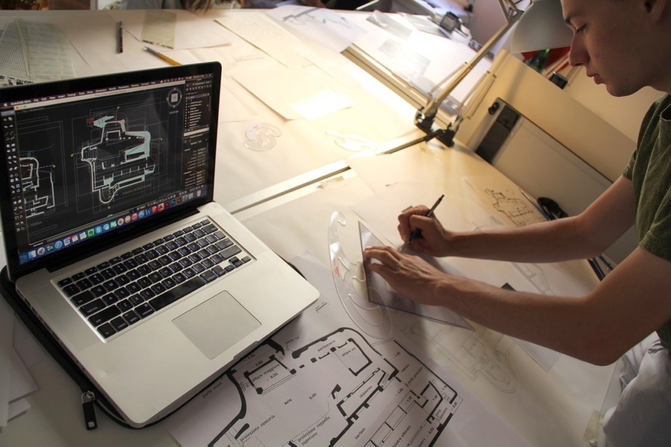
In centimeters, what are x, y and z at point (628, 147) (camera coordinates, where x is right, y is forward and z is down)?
(77, 113, -20)

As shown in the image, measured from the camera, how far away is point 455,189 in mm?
1242

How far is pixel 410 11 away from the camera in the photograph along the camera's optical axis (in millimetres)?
2285

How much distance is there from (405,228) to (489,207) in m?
0.37

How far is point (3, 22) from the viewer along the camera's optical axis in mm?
1097

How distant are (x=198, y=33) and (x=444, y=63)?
95cm

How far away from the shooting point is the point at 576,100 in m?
1.22

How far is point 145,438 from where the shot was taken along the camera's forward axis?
1.73ft

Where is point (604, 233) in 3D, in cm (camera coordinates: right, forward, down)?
(59, 95, 2)

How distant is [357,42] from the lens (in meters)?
1.70

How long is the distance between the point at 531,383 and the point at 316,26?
1.50 m

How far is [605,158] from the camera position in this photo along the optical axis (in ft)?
3.94

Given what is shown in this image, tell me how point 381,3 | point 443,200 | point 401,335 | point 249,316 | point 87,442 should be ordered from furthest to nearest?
point 381,3, point 443,200, point 401,335, point 249,316, point 87,442

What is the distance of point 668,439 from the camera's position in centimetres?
69

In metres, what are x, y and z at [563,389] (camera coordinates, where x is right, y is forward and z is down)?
(0.42, 0.80, 0.31)

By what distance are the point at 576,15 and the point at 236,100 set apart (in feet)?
2.74

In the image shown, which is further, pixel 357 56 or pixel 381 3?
pixel 381 3

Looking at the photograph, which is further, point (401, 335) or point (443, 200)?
point (443, 200)

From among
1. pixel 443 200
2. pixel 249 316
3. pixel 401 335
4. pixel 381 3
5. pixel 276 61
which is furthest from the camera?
pixel 381 3

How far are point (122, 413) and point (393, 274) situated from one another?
0.50 meters

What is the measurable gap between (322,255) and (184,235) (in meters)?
0.27

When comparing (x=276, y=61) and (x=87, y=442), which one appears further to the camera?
(x=276, y=61)

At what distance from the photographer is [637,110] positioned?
4.04ft
